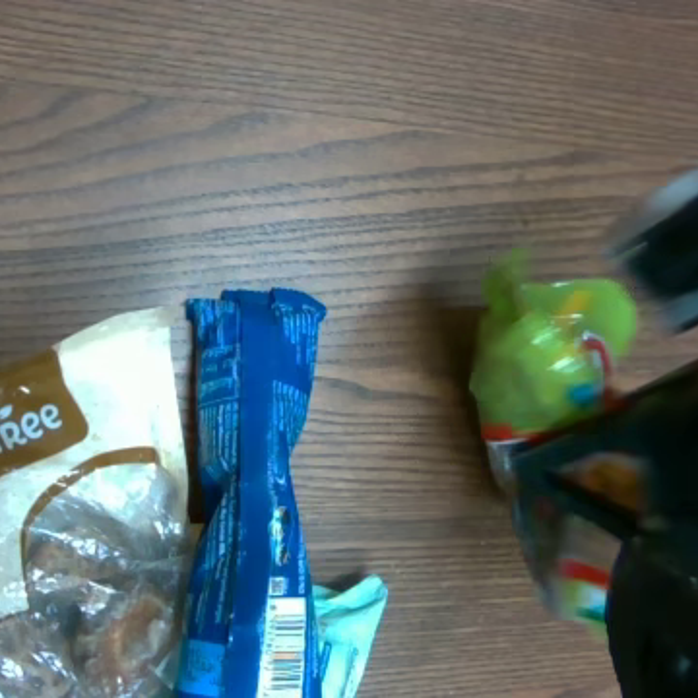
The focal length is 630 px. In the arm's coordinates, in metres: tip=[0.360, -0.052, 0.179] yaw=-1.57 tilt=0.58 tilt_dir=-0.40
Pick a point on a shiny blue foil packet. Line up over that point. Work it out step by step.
Shiny blue foil packet: at (249, 640)
Spot straight below the gripper: (163, 464)
Gap right in the image ~ 0.028 m
Gap up in the image ~ -0.059 m
Image right, in the arm's axes = (cos(yaw), sin(yaw)) = (cos(-1.57), sin(-1.57)) = (0.001, -1.000)
Image up, in the arm's axes = (-sin(yaw), cos(yaw)) = (1.000, 0.001)
Move = gap right * image right + gap up * image up = 0.028 * (0.001, -1.000) + (-0.059) * (1.000, 0.001) = (-0.059, -0.028) m
New position = tip + move = (0.360, -0.052) + (-0.059, -0.028) = (0.301, -0.080) m
Length of the move = sqrt((-0.059)**2 + (-0.028)**2) = 0.065 m
Lined up already (within 0.02 m)? 0.065 >= 0.02, so no
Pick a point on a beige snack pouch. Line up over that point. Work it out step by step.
Beige snack pouch: at (16, 458)
Spot straight below the gripper: (163, 464)
Gap right in the image ~ -0.054 m
Gap up in the image ~ 0.004 m
Image right, in the arm's axes = (cos(yaw), sin(yaw)) = (cos(-1.57), sin(-1.57)) = (0.001, -1.000)
Image up, in the arm's axes = (-sin(yaw), cos(yaw)) = (1.000, 0.001)
Move = gap right * image right + gap up * image up = -0.054 * (0.001, -1.000) + 0.004 * (1.000, 0.001) = (0.004, 0.054) m
New position = tip + move = (0.360, -0.052) + (0.004, 0.054) = (0.364, 0.002) m
Length of the move = sqrt(0.004**2 + 0.054**2) = 0.054 m
Lined up already (within 0.02 m)? 0.054 >= 0.02, so no
